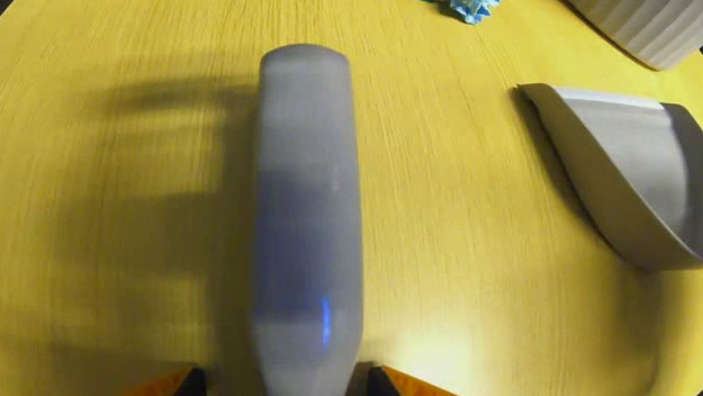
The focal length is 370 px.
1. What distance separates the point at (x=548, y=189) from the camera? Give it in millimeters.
180 millimeters.
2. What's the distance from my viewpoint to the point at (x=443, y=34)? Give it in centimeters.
21.5 centimeters.
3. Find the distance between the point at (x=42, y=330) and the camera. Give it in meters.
0.106 meters.
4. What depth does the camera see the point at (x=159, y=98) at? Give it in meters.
0.161 meters.
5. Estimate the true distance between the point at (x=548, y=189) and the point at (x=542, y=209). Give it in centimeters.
1.5 centimeters.
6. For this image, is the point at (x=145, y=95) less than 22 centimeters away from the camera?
Yes.
